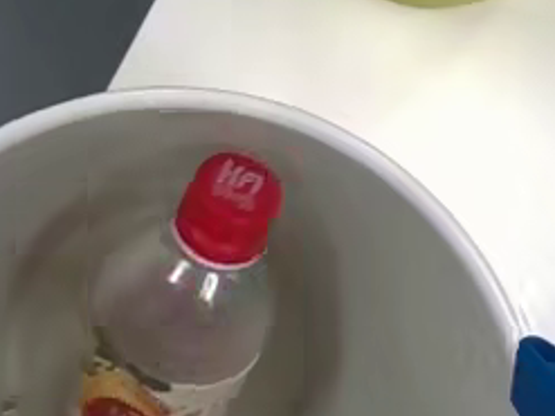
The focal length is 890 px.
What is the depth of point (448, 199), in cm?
48.8
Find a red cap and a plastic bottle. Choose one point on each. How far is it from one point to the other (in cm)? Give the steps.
Red cap: pixel (228, 208), depth ≈ 29.9 cm
Plastic bottle: pixel (174, 327), depth ≈ 32.1 cm
Difference across the image ≈ 4.9 cm
Depth difference = 32.1 - 29.9 = 2.2 cm
Straight-line distance = sqrt(difference across the image^2 + depth difference^2) = sqrt(4.9^2 + 2.2^2) = 5.4 cm
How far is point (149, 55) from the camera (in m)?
0.49
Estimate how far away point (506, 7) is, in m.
0.51
